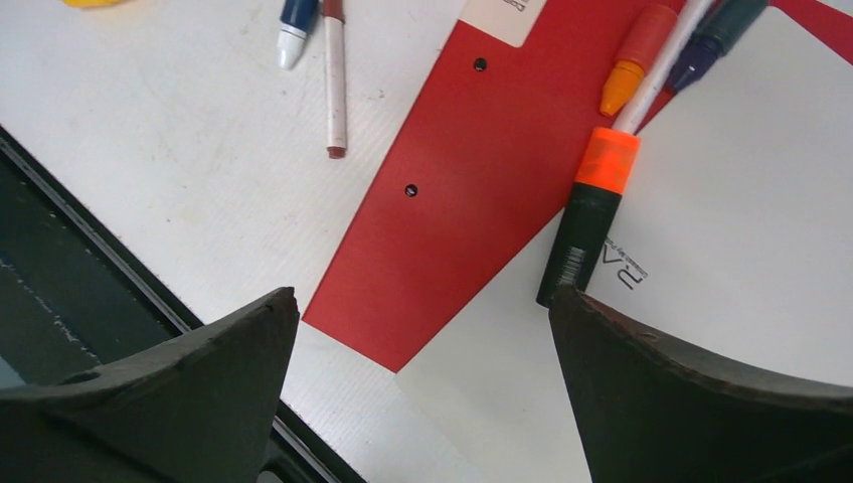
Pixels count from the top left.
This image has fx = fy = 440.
Question: does the gripper need to shift right to line up with the orange highlighter near (x=644, y=40)
Format: JSON
Answer: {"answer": true}

Question: What distance along the pointing axis separates the jaws from the orange highlighter near (x=644, y=40) (mm)? Format: JSON
Answer: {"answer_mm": 150}

